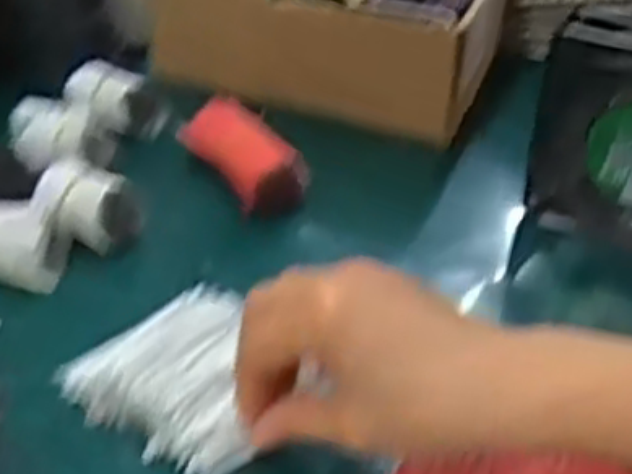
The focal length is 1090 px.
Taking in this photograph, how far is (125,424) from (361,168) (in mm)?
254

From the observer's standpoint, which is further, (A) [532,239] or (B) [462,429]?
(A) [532,239]

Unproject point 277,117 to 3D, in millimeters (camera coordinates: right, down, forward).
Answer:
(-24, -73, 664)

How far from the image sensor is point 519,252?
622mm

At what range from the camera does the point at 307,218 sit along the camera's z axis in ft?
1.966

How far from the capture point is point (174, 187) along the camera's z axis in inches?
24.74

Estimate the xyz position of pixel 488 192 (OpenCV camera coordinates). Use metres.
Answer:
(0.108, -0.028, 0.680)

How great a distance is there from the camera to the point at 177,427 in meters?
0.451

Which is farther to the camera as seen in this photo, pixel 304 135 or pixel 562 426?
pixel 304 135

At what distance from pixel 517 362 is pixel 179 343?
17.1 centimetres

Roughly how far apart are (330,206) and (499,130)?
0.201 m

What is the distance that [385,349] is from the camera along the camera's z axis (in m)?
0.385

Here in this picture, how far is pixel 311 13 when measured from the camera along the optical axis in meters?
0.662

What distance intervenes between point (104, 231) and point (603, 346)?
0.280m

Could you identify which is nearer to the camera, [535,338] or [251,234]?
[535,338]

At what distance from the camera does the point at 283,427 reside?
1.417 feet

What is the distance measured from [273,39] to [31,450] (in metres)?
0.328

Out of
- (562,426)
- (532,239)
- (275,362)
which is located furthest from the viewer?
(532,239)

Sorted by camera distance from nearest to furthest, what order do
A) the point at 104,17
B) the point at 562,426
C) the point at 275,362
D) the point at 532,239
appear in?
1. the point at 562,426
2. the point at 275,362
3. the point at 532,239
4. the point at 104,17

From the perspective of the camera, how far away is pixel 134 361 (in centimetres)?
48.1

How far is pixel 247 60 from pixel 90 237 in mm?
198

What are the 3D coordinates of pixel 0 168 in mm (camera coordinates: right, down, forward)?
(-167, -36, 583)

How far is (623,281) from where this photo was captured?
2.014ft
